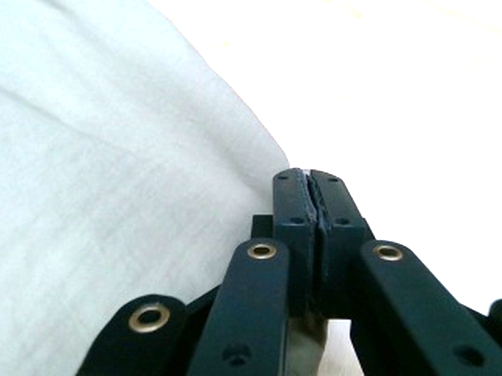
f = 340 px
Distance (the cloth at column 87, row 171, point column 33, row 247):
2.8 cm
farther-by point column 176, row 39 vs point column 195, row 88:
2.2 cm
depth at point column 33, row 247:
10.0 cm
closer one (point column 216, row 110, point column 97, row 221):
point column 97, row 221
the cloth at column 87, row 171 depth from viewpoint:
11.5 cm
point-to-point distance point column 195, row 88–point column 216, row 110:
1.4 cm
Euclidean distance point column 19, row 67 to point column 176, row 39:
6.3 cm
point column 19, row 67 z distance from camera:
14.2 cm
